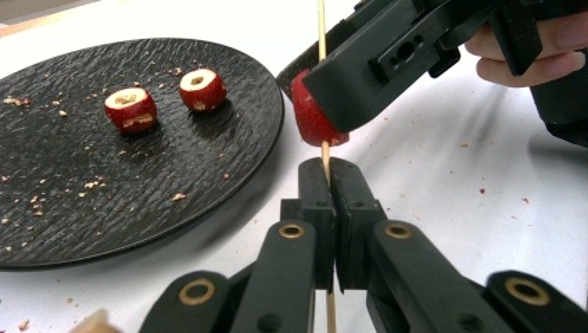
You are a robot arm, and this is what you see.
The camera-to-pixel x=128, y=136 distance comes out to 0.19 m.
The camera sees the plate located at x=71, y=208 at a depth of 0.15 m.
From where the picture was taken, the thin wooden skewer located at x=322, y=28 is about 0.12 m away.
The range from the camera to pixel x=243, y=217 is 0.16 m.
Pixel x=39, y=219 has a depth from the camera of 0.14 m.
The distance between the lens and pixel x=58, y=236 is 0.13 m.
